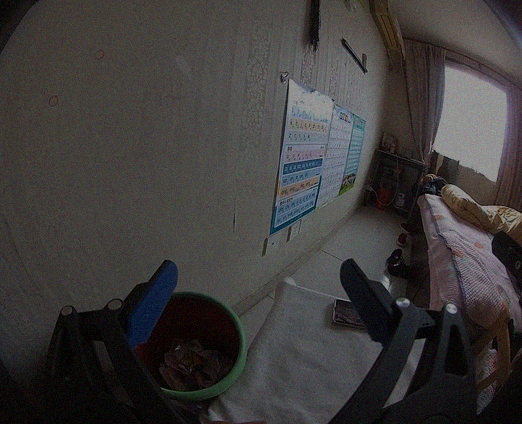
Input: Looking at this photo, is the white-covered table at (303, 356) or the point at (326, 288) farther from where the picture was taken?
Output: the point at (326, 288)
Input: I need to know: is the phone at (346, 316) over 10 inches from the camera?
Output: yes
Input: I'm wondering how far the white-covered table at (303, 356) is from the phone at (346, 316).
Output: approx. 5.7 inches
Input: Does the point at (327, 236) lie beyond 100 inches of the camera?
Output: no
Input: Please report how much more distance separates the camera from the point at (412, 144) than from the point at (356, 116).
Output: approx. 33.6 inches
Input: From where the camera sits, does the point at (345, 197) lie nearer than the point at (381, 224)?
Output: yes
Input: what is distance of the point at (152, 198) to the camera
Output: approx. 15.2 inches
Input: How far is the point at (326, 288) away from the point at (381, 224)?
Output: approx. 48.9 inches
